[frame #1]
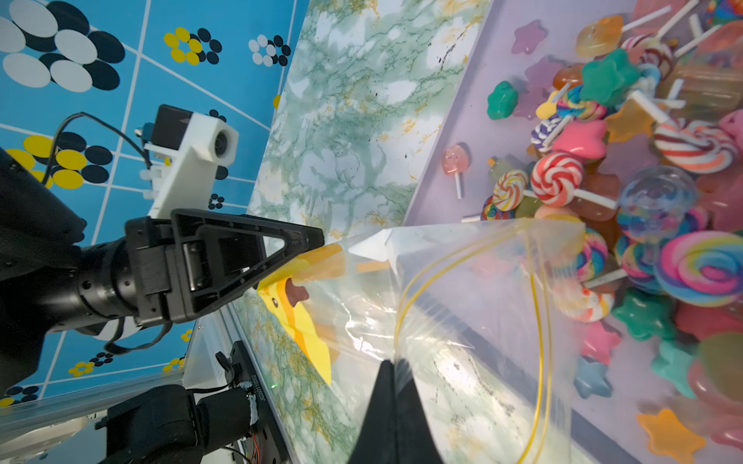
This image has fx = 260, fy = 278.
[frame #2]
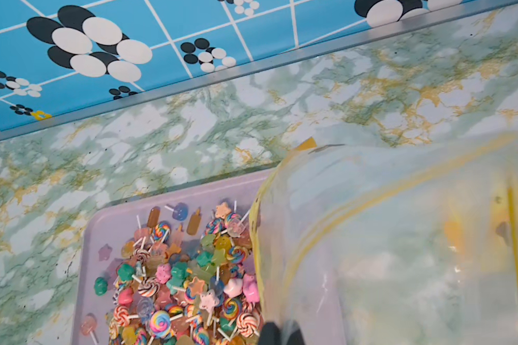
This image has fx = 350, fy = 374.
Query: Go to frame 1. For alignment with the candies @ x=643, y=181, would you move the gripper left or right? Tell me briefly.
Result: Right!
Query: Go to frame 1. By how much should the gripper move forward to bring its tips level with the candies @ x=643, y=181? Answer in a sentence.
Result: It's 4.6 cm.
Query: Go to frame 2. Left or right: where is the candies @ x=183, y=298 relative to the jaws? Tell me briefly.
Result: Looks like left.
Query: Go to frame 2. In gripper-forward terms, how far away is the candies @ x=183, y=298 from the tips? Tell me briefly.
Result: Approx. 23.7 cm.
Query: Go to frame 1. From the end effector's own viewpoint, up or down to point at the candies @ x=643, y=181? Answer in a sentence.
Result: Move up in the image.
